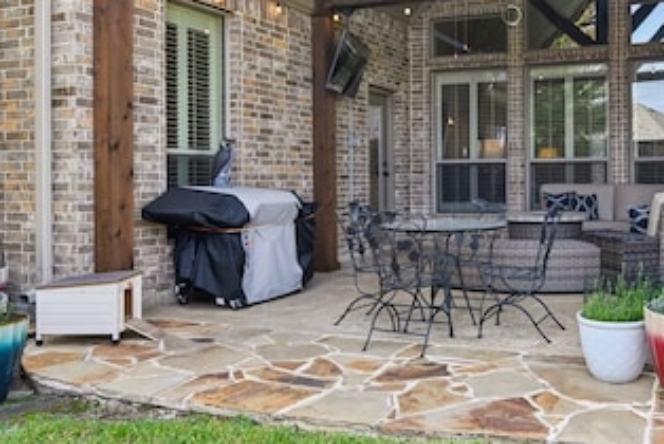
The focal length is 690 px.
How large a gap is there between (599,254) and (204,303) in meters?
3.40

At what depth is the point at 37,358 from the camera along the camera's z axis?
456 centimetres

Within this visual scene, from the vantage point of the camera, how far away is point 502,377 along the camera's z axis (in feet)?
11.9

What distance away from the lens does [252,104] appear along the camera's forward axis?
6.91 meters

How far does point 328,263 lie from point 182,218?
96.2 inches

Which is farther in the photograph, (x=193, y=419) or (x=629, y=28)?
(x=629, y=28)

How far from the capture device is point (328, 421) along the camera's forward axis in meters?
3.22

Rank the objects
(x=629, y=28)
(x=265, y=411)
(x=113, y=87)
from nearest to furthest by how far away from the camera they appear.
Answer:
1. (x=265, y=411)
2. (x=113, y=87)
3. (x=629, y=28)

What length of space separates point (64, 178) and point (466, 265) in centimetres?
306

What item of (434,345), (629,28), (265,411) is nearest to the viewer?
(265,411)

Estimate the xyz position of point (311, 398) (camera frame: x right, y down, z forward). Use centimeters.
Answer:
(-7, 85, 352)

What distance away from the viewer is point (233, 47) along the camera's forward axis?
673 centimetres

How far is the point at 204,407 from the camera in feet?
11.6

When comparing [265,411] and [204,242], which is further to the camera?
[204,242]

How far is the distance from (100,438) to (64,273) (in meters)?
2.54

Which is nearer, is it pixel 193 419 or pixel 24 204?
pixel 193 419

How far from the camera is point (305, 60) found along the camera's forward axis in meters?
7.58

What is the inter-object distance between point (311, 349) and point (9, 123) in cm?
304

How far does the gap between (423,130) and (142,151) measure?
5.22 meters

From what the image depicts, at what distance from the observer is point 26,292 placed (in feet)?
18.6

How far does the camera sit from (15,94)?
5672mm

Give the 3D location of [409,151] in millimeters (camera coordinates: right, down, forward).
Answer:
(1172, -1059, 10219)

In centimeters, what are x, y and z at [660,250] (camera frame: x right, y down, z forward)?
(268, 24, 529)
